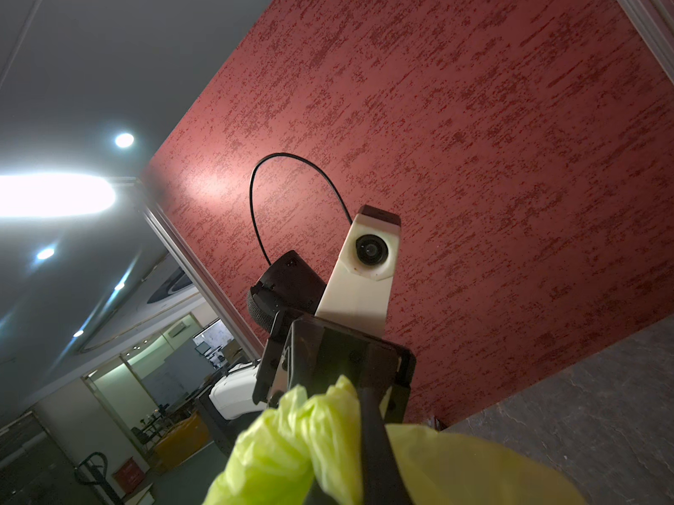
Input: quick check: the bag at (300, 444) left or right of the tool tip
Output: left
